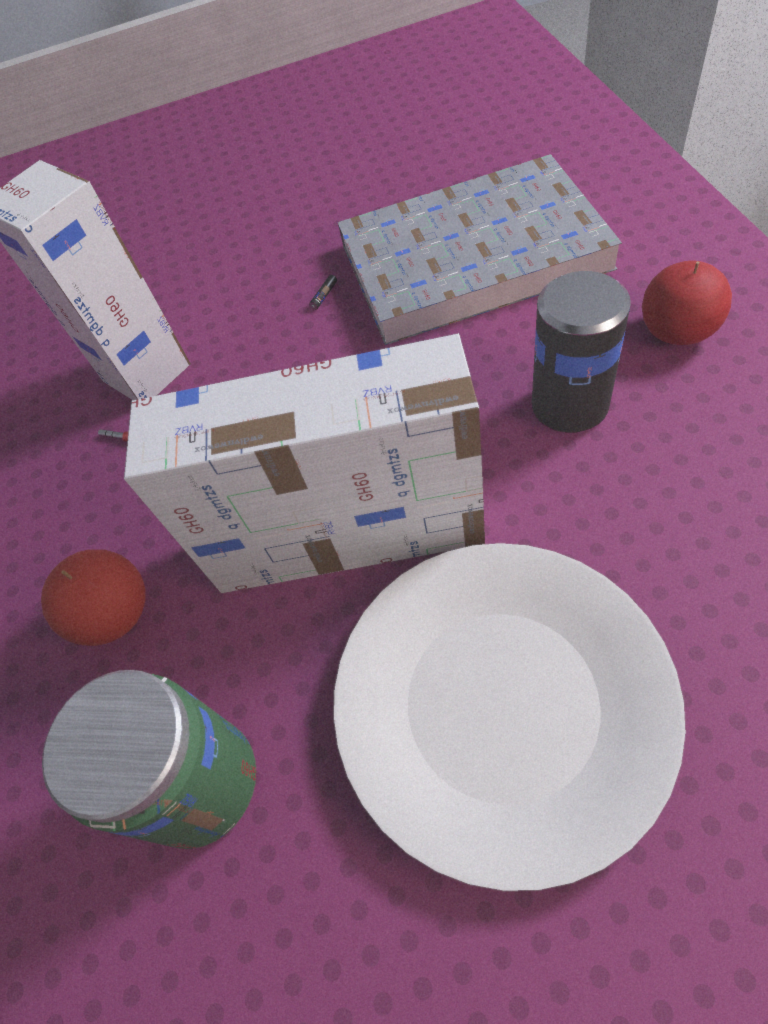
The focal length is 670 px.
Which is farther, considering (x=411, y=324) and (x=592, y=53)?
(x=592, y=53)

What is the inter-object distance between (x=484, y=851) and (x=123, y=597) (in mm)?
307

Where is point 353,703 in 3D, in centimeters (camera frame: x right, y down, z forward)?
(-2.1, 13.2, 46.5)

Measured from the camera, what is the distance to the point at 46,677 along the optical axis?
20.96 inches

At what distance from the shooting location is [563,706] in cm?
45.8

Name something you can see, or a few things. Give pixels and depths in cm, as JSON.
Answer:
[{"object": "can", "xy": [577, 349], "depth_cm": 49.1}, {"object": "book", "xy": [474, 247], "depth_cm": 67.4}]

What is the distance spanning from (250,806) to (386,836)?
96 mm

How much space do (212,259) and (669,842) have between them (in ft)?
2.365

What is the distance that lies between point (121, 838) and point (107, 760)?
0.461 feet

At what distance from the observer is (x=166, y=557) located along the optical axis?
0.574m

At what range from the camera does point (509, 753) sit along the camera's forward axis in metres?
0.448

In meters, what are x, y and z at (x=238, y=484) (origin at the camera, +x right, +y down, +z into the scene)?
(-0.092, -0.017, 0.426)

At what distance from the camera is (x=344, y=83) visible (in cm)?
94.3

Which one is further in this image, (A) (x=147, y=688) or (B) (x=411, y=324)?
(B) (x=411, y=324)

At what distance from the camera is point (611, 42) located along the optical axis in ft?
5.377

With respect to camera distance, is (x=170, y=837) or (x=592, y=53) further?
(x=592, y=53)

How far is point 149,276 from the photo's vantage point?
0.781 meters

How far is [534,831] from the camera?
0.416 m
